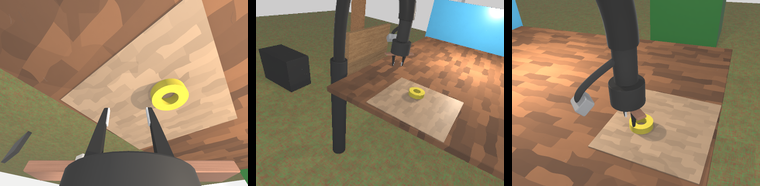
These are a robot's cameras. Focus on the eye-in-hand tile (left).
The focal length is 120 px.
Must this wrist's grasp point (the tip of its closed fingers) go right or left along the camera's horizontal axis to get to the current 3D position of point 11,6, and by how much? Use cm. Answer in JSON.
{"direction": "left", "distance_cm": 14.9}

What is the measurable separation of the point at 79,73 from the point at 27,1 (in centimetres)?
11.1

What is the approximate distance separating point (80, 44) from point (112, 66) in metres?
0.060

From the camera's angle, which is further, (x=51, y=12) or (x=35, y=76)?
(x=35, y=76)

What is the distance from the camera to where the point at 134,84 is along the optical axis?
226mm

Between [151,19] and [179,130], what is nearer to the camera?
[151,19]

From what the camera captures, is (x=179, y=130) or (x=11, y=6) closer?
(x=11, y=6)

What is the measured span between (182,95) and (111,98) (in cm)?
14.0

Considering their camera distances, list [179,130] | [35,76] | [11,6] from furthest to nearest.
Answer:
1. [179,130]
2. [35,76]
3. [11,6]

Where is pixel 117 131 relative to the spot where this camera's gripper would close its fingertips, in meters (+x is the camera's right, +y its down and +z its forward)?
(-0.021, 0.095, 0.222)

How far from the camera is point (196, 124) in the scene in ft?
1.000

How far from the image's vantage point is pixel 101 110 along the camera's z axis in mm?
276

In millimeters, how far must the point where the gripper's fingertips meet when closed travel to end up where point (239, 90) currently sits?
259

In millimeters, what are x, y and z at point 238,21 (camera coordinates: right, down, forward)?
(154, -96, 157)

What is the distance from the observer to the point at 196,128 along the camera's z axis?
1.044 ft

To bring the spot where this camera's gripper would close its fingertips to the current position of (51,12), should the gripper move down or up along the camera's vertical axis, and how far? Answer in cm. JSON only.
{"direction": "up", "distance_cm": 12.2}

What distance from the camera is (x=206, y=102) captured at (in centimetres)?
25.3

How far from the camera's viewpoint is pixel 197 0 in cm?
14.1

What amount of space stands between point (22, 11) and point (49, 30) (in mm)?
34

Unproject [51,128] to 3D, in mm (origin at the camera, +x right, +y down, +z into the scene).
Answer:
(-987, 483, 1580)

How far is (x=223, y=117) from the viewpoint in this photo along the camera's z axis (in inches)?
11.19

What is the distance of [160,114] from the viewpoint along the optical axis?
28.1 centimetres

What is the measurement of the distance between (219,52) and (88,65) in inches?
8.44

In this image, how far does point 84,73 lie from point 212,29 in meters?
0.210

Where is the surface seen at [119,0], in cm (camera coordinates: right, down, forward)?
(-0.5, -11.5, 14.5)

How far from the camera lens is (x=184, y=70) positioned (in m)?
0.203

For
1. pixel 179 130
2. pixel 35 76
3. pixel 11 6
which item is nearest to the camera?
pixel 11 6
